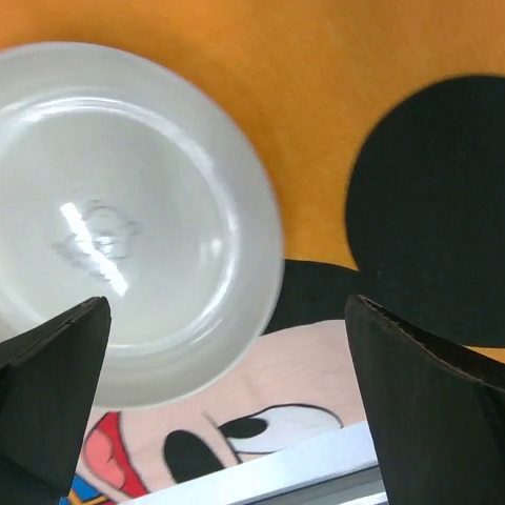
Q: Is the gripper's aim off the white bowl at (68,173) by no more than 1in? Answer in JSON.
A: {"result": false}
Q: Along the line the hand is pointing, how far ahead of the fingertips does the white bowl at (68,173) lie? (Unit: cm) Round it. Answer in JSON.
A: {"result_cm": 9}
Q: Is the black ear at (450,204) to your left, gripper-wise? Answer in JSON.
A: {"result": false}
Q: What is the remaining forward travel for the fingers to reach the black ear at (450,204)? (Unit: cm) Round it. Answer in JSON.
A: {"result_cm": 8}
